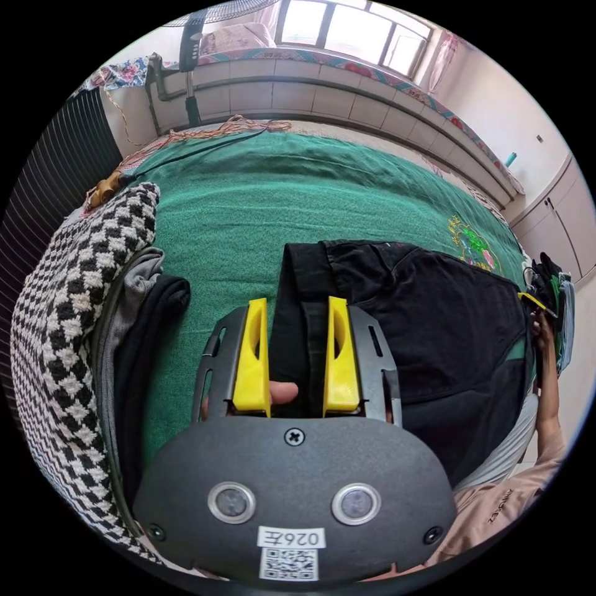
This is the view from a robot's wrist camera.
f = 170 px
the point at (432, 228) range from camera:
35.7 cm
the point at (210, 297) depth from viewpoint:
22.9 cm
additional distance the point at (439, 213) beyond the point at (207, 290):
17.6 cm
closer to viewer the point at (339, 284) vs the point at (293, 231):
the point at (339, 284)
the point at (156, 253) range from camera:
20.1 cm
line length the point at (439, 213) to the point at (207, 290):
66.5 cm
